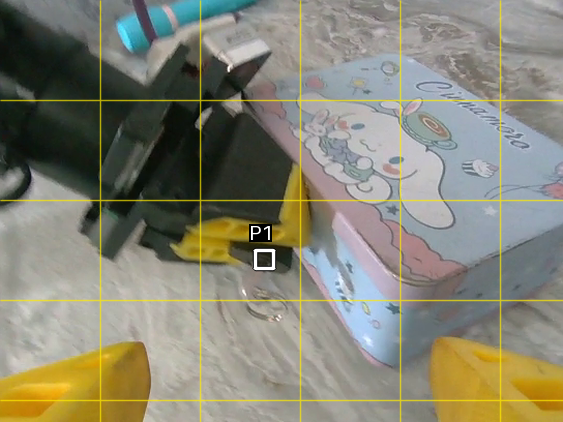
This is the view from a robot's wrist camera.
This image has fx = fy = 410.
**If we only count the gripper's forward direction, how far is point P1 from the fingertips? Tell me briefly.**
Around 9.8 cm forward.

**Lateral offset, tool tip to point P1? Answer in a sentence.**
My estimate is 1.1 cm to the left.

